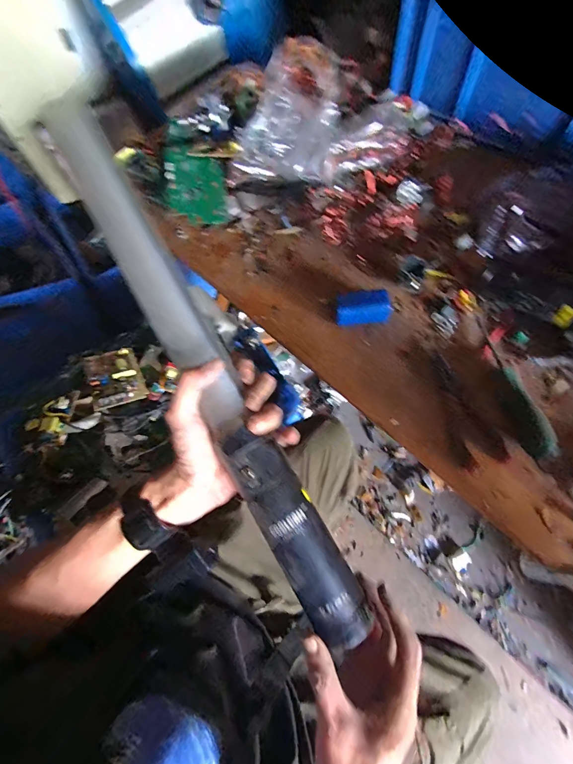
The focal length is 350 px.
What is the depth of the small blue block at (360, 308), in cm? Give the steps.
Edges: (334, 311), (392, 306)
Physical span across the line of sight ~ 7.6 cm
Span in pixels = sqrt((392 - 334)**2 + (311 - 306)**2) = 58 px
Distance from the camera = focal length * physical span / span in pixels = 350 * 7.6 / 58 = 45.9 cm
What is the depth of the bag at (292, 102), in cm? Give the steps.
Edges: (311, 37), (274, 181)
Physical span across the line of sight ~ 25.2 cm
Span in pixels = sqrt((311 - 274)**2 + (181 - 37)**2) = 149 px
Distance from the camera = focal length * physical span / span in pixels = 350 * 25.2 / 149 = 59.2 cm
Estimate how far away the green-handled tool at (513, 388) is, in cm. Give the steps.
Edges: (486, 332), (548, 461)
Physical span across the line of sight ~ 17.0 cm
Span in pixels = sqrt((548 - 486)**2 + (461 - 332)**2) = 143 px
Distance from the camera = focal length * physical span / span in pixels = 350 * 17.0 / 143 = 41.6 cm
